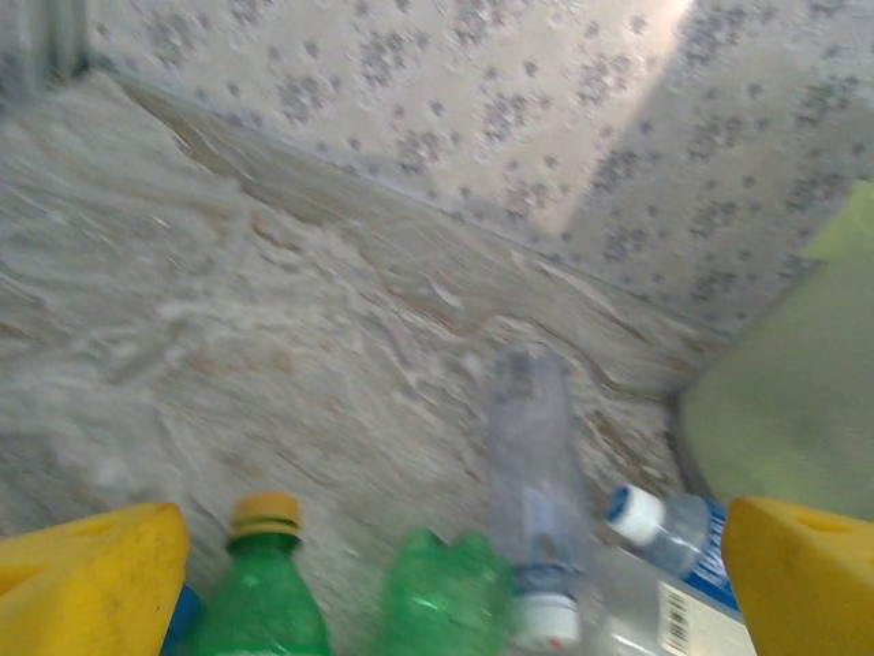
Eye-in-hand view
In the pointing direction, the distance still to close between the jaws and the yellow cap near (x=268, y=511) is 10.5 cm.
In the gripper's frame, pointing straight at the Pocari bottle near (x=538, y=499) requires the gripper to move down.
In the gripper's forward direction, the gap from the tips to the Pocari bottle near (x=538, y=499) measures 15.2 cm.
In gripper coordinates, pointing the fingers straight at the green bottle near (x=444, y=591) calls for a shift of 0.2 cm left and 12.6 cm down.
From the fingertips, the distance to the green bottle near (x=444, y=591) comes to 15.3 cm.
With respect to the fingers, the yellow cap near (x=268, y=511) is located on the left.
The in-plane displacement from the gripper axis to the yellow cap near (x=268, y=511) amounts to 7.8 cm left and 9.9 cm down.
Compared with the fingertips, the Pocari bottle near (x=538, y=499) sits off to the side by 4.8 cm right.
